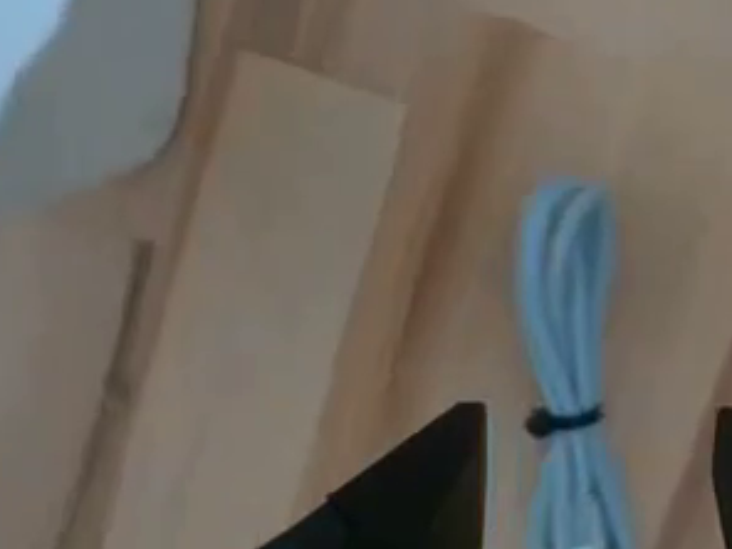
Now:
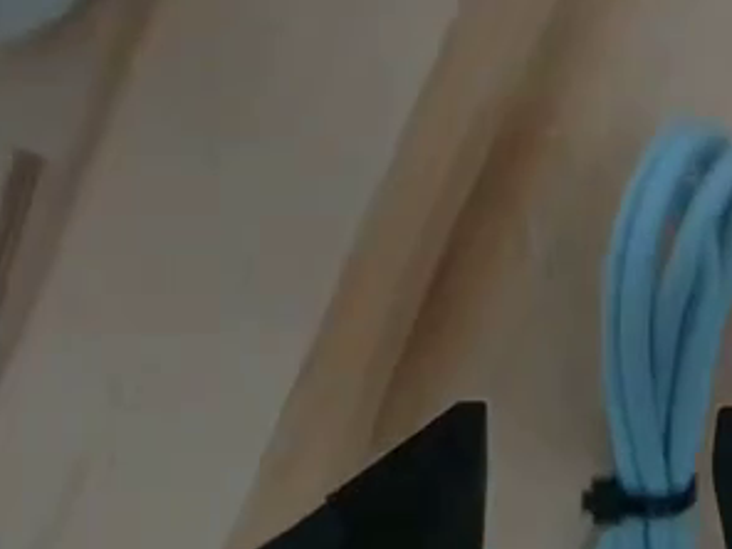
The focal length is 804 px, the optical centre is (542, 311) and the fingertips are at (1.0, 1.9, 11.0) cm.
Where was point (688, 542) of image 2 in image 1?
[599, 446]
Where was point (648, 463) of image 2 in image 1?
[563, 394]
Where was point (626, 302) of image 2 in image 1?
[528, 291]
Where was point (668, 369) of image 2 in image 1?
[564, 332]
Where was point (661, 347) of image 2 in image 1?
[559, 324]
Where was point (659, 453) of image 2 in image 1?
[568, 388]
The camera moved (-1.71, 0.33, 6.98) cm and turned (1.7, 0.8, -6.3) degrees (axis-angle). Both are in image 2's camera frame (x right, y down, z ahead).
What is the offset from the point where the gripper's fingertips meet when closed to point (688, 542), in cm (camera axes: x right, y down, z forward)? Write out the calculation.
Match in image 1: (599, 446)
Lens distortion: small
With the camera's turn undone = (599, 446) rotated by (-1.7, -0.8, 6.3) degrees = (571, 475)
Parallax in x = 571 - 688 = -117 px
Pixels from centre = 571 - 542 = 29 px
Depth = (focal length · move right - pixels from centre · move ahead) / parallax = (804 · (-1.71) - 29 · 6.98) / (-117) = (-1374.84 - 202.42) / (-117) = -1577.26 / (-117) = 13.5 cm
Right of the camera = (x - centre x) · depth / focal length = (688 - 542) · 13.5 / 804 = 2.5 cm
Down from the camera = (y - centre y) · depth / focal length = (542 - 311) · 13.5 / 804 = 3.9 cm
From the fingertips = (right, down, depth) - fingertips = (2.5, 3.9, 13.5) - (1.0, 1.9, 11.0) = (1.5, 2.0, 2.5) cm
Is that point where the fingertips would close? no
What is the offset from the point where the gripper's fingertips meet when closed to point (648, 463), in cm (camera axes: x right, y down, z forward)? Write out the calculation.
Match in image 1: (563, 394)
Lens distortion: small
With the camera's turn undone = (563, 394) rotated by (-1.7, -0.8, 6.3) degrees = (541, 419)
Parallax in x = 541 - 648 = -107 px
Pixels from centre = 541 - 542 = -1 px
Depth = (focal length · move right - pixels from centre · move ahead) / parallax = (804 · (-1.71) - (-1) · 6.98) / (-107) = (-1374.84 - (-6.98)) / (-107) = -1367.86 / (-107) = 12.8 cm
Right of the camera = (x - centre x) · depth / focal length = (648 - 542) · 12.8 / 804 = 1.7 cm
Down from the camera = (y - centre y) · depth / focal length = (463 - 311) · 12.8 / 804 = 2.4 cm
From the fingertips = (right, down, depth) - fingertips = (1.7, 2.4, 12.8) - (1.0, 1.9, 11.0) = (0.7, 0.5, 1.8) cm
Is that point where the fingertips would close? maybe
